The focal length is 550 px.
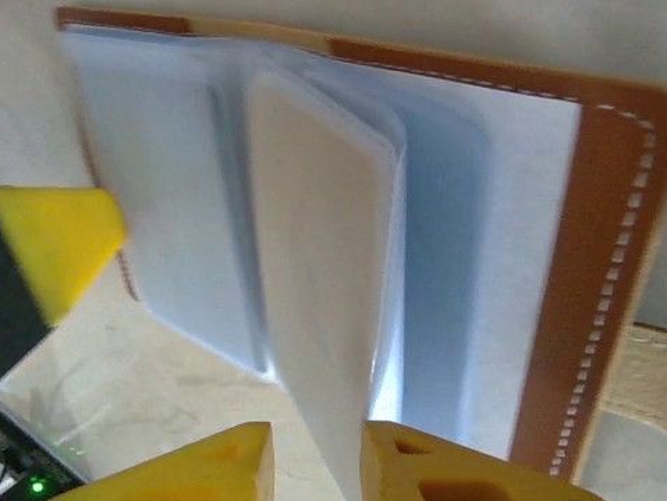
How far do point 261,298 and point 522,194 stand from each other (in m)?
0.074

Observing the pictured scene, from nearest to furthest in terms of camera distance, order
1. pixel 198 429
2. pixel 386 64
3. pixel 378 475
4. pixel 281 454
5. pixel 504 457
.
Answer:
1. pixel 378 475
2. pixel 386 64
3. pixel 504 457
4. pixel 281 454
5. pixel 198 429

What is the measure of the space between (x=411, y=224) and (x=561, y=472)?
2.45 inches

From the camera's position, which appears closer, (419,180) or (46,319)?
(419,180)

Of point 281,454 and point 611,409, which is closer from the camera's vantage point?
point 611,409

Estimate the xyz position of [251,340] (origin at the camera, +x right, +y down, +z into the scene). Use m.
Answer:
(-0.023, 0.026, 0.155)

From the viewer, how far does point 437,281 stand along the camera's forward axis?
0.111m

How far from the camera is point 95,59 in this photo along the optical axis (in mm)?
137

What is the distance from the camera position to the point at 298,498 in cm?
20.5

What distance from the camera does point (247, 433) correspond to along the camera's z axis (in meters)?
0.085

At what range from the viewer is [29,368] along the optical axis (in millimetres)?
339

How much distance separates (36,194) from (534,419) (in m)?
0.121

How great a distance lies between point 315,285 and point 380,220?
29 mm

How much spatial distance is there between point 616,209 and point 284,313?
0.076 m

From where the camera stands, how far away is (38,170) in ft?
0.692

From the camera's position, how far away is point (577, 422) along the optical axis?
0.360ft

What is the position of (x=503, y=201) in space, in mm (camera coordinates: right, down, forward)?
(29, -9, 96)

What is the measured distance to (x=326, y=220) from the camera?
0.107 metres

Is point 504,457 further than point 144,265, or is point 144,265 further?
point 144,265

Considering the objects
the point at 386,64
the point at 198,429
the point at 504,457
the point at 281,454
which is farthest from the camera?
the point at 198,429

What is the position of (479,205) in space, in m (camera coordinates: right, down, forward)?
(0.026, -0.008, 0.098)

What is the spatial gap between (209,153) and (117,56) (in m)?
0.035

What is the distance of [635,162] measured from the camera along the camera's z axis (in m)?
0.084
